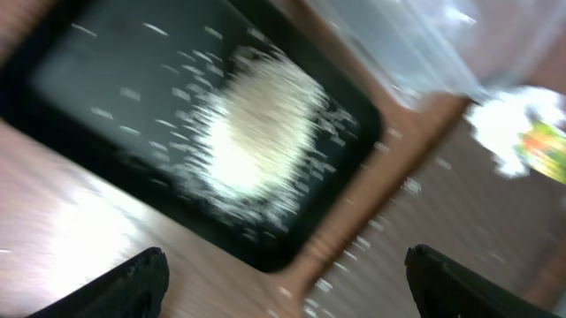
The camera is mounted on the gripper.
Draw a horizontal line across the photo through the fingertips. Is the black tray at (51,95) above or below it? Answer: above
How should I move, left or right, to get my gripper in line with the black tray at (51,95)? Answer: left
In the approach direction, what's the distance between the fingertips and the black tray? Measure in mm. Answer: 153 mm
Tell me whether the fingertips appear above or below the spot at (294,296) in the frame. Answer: above
